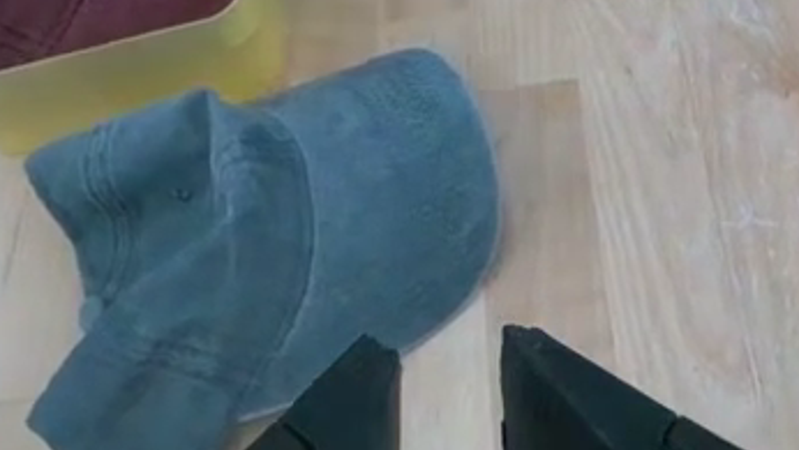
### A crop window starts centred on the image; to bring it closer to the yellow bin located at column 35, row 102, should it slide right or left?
left

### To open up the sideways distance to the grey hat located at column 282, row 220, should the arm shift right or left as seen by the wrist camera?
right

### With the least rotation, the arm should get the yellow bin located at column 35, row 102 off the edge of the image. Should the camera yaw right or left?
right

